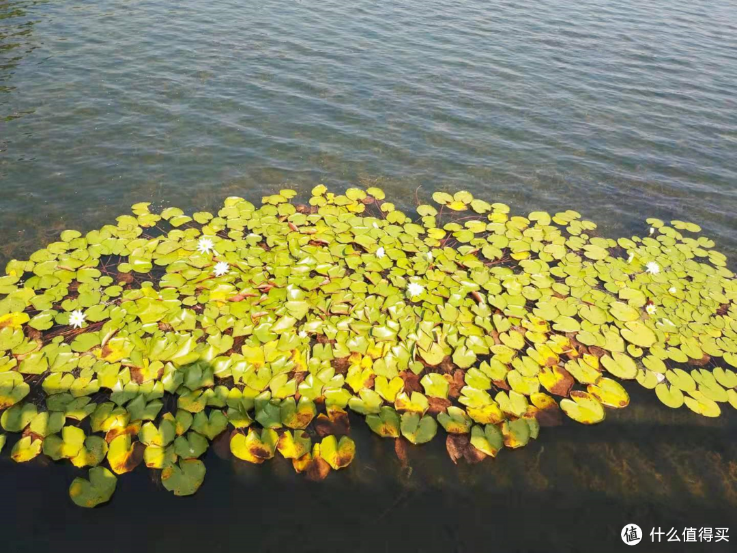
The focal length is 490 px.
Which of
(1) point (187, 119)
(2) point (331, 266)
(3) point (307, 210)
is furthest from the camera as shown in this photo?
(1) point (187, 119)

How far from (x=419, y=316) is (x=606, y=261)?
3.12 metres

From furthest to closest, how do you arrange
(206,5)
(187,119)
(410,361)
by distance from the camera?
(206,5) > (187,119) > (410,361)

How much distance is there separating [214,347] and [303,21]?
40.3 feet

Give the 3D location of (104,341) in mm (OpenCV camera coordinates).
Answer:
(-2881, 710, 5320)

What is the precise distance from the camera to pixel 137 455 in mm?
4484

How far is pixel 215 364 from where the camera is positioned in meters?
5.17

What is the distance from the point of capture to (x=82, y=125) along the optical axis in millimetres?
9359

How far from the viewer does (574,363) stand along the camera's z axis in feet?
18.2

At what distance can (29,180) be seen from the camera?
7.97 metres

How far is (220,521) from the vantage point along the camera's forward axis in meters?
4.21

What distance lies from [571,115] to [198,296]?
9.15 metres

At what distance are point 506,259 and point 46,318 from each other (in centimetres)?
589

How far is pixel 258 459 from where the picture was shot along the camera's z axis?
4.51m

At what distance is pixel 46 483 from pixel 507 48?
1424 centimetres

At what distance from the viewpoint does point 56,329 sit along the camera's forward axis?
18.3 feet

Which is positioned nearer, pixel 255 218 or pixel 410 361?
pixel 410 361

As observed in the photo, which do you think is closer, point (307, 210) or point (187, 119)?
point (307, 210)

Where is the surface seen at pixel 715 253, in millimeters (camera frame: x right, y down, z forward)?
(5231, -345, 7363)

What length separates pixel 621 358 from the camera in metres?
5.62

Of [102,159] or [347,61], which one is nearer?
[102,159]

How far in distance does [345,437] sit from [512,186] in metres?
5.89

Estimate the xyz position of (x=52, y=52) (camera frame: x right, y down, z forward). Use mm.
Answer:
(-7406, -5244, 11461)
